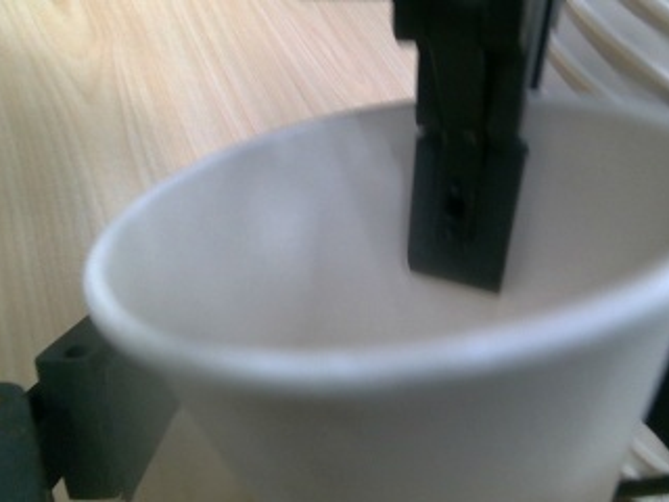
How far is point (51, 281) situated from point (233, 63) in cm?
17.6

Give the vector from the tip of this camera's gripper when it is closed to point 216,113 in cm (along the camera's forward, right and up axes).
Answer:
(13.0, -7.6, 7.9)

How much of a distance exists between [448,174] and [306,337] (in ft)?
0.162

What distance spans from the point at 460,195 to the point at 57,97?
0.646 feet

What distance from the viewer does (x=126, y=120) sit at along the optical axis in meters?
0.213

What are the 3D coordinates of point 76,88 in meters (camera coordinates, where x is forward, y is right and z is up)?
(0.212, -0.118, 0.074)

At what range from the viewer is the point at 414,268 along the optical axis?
98 mm

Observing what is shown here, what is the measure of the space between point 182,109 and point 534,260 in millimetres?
196

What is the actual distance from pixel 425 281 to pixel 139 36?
0.776 feet

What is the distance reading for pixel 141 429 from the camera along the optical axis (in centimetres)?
7.3

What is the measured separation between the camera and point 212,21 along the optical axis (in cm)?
29.5

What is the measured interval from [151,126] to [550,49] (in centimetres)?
17.7

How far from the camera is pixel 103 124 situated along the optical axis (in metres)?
0.206

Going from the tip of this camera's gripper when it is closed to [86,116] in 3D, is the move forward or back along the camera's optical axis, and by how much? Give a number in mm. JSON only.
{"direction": "forward", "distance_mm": 93}

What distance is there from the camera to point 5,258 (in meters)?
0.154

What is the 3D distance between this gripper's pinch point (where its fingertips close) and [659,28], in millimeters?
125

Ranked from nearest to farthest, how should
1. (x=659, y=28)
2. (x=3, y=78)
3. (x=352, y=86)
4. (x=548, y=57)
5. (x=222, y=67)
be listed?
(x=659, y=28), (x=548, y=57), (x=3, y=78), (x=222, y=67), (x=352, y=86)

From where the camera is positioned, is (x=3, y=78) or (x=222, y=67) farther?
(x=222, y=67)

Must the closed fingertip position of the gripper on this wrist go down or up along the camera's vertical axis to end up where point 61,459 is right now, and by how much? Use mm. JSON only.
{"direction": "down", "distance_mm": 25}

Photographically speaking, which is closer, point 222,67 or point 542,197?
point 542,197

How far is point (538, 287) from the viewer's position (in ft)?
0.309

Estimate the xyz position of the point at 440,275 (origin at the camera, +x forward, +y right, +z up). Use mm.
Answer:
(96, 23, -5)

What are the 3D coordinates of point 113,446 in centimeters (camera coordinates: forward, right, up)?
(6.9, -3.3, -2.9)

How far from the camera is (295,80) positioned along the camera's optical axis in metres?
0.294

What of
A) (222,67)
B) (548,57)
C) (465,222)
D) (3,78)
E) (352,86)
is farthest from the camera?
(352,86)

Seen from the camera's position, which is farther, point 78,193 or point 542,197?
point 78,193

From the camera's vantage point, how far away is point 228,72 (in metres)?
0.270
